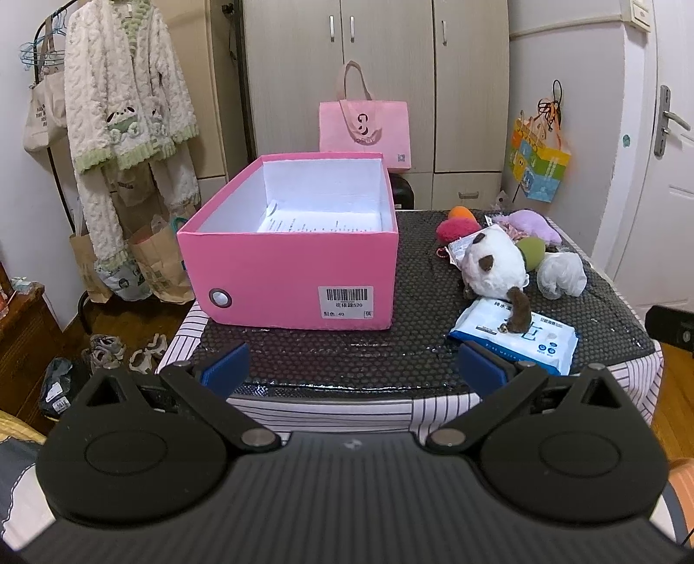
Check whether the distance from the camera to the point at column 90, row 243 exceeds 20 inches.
yes
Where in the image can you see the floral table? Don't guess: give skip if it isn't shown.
skip
